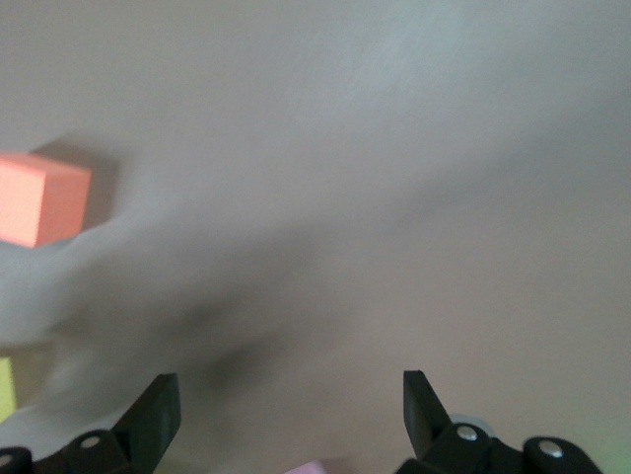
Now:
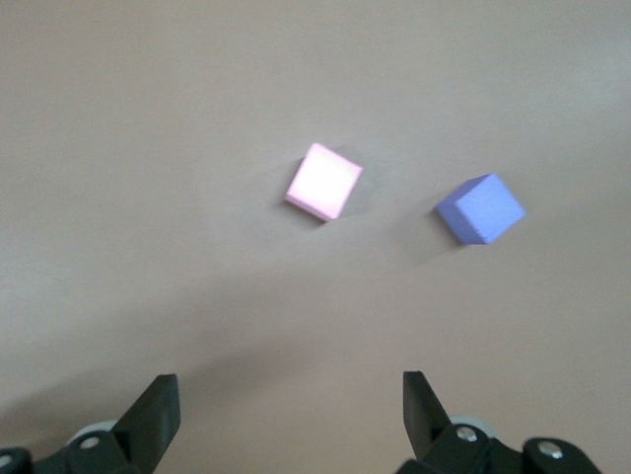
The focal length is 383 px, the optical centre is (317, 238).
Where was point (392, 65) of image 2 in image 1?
out of view
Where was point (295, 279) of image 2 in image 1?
[575, 20]
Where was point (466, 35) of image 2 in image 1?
out of view
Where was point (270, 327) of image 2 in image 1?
[544, 95]
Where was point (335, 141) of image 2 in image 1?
out of view
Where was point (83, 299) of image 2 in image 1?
[302, 97]
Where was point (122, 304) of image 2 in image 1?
[352, 95]
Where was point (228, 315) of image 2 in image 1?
[488, 87]
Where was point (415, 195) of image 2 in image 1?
out of view
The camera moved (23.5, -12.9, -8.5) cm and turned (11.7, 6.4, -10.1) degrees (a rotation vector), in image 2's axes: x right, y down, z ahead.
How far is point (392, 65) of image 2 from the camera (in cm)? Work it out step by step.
In image 1: out of view, so can't triangulate
Depth by eye ≈ 47.7 cm
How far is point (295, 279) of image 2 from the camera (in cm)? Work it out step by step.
In image 1: (575, 20)
Lens distortion: small
Without the rotation = (575, 20) rotated by (-11.7, -6.4, 10.1) degrees = (524, 161)
Shift in x = 524 - 295 = 229 px
Pixels from centre = 524 - 317 = 207 px
Depth = (focal length * move right - pixels from centre * move ahead) / shift = (383 * 23.5 - 207 * (-8.5)) / 229 = (9000.5 - (-1759.5)) / 229 = 10760 / 229 = 47.0 cm
